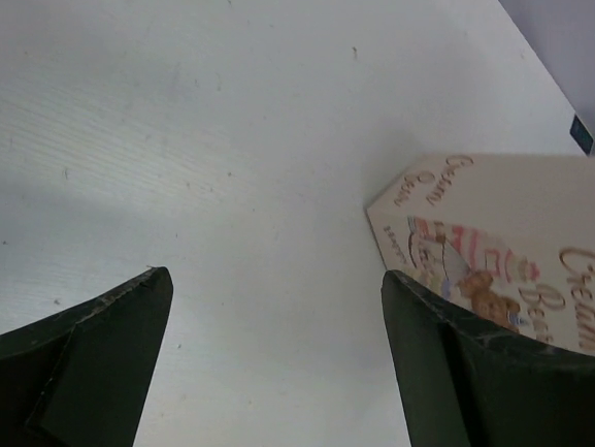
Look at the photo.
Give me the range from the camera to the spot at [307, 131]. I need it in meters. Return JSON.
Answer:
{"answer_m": 0.347}
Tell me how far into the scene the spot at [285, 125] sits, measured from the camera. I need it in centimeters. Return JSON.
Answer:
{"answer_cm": 33.2}
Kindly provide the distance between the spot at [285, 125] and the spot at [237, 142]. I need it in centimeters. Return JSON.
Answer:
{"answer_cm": 4.6}
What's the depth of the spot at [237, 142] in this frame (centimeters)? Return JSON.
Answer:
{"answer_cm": 30.8}
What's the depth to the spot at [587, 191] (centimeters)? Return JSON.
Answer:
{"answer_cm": 29.5}
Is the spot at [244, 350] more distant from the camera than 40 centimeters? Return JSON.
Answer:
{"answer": false}
